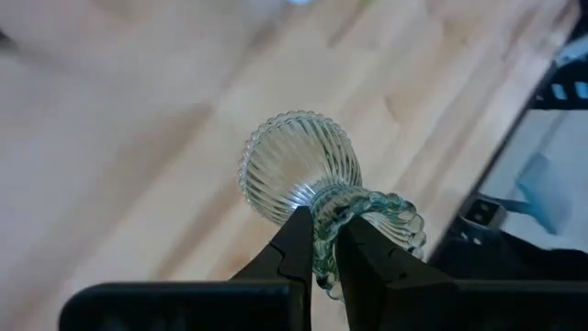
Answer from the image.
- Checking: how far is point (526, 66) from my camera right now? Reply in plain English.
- Maybe 47 cm.
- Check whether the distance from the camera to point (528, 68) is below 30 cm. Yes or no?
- no
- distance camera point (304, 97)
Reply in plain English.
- Roughly 29 cm from the viewpoint.
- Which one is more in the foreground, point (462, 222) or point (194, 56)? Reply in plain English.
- Looks like point (194, 56).
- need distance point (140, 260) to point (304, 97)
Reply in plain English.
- About 20 cm, straight-line.
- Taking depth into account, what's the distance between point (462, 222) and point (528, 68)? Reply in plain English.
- Around 28 cm, point to point.
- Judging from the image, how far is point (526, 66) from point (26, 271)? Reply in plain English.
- Roughly 67 cm.
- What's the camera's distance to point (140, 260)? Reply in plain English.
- It's roughly 24 cm from the lens.
